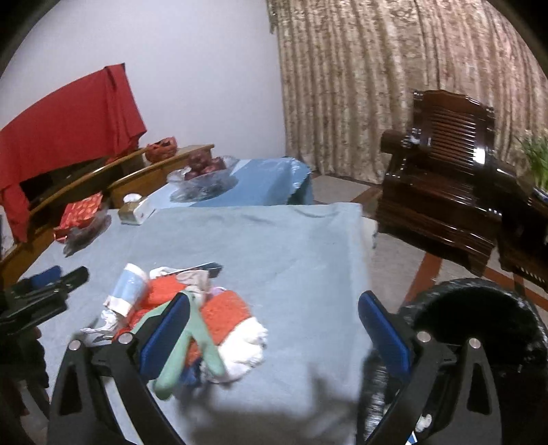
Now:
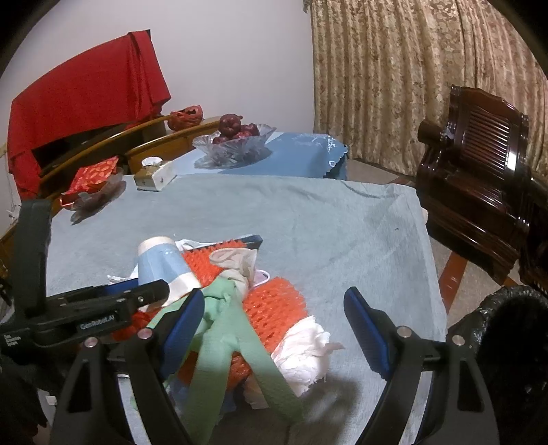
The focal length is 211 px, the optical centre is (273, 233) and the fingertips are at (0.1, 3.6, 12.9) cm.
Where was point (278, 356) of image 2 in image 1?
[223, 345]
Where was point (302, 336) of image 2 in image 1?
[244, 331]
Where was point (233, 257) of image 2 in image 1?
[193, 276]
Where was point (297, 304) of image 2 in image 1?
[242, 308]
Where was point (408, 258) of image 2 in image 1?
[338, 267]
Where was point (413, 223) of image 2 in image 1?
[347, 236]
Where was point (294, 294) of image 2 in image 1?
[240, 302]
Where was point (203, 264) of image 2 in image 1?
[173, 286]
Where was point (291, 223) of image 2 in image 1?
[246, 246]
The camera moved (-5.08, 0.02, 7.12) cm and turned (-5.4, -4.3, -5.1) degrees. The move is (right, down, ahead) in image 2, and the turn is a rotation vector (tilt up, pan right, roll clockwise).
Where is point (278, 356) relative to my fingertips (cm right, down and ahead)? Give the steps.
Same point in image 1: (223, 345)
Lens distortion: too large to triangulate
Estimated depth ≈ 13.9 cm
Right of the camera ≈ 0.4 cm
Down from the camera ≈ 9.2 cm
From the fingertips = (right, down, depth) - fingertips = (0.4, 9.2, 13.9) - (0.1, 3.6, 12.9) = (0.3, 5.6, 1.0) cm
Would the fingertips close on that exact spot? no
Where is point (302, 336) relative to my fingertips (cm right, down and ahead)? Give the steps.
Same point in image 1: (244, 331)
Lens distortion: too large to triangulate
Estimated depth ≈ 15.7 cm
Right of the camera ≈ 2.3 cm
Down from the camera ≈ 8.4 cm
From the fingertips = (right, down, depth) - fingertips = (2.3, 8.4, 15.7) - (0.1, 3.6, 12.9) = (2.2, 4.8, 2.8) cm
Would the fingertips close on that exact spot? no
